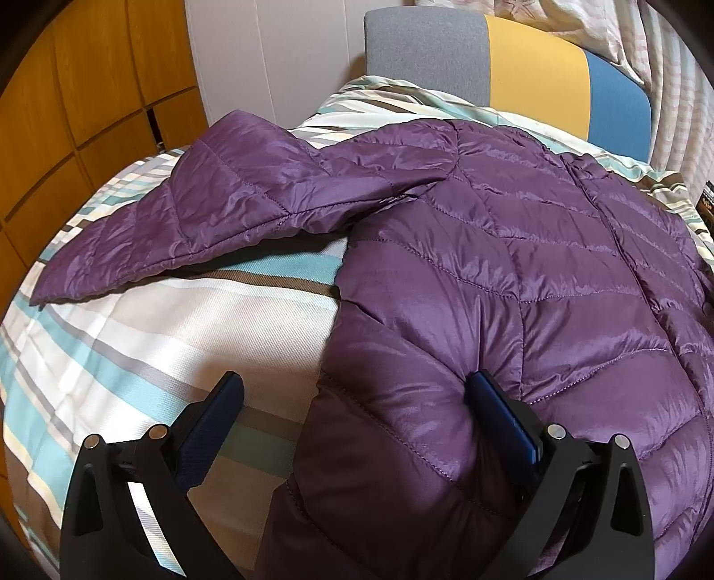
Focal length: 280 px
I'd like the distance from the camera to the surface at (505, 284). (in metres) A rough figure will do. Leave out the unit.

0.12

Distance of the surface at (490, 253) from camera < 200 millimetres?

Yes.

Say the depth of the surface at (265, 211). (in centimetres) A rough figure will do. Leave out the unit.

14

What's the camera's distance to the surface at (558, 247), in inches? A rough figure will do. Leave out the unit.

6

